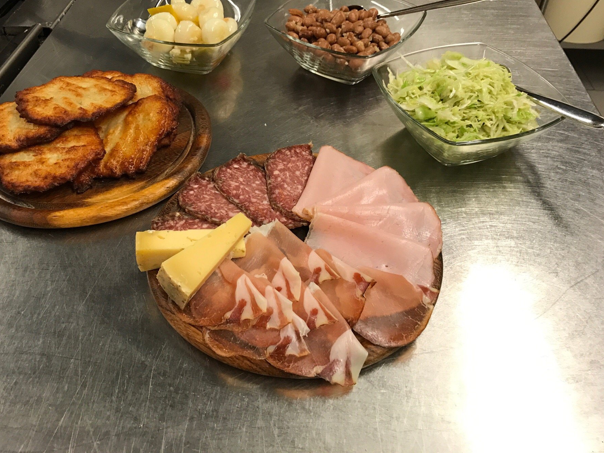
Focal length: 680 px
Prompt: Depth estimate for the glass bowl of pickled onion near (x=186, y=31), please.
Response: About 32.9 in

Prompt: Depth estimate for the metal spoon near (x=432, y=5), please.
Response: About 34.0 in

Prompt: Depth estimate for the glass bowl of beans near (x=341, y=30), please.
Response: About 32.7 in

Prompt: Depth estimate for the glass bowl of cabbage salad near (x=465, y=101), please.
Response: About 28.9 in

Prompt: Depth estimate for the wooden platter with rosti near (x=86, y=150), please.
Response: About 28.6 in

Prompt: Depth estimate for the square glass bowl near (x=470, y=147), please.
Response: About 27.8 in

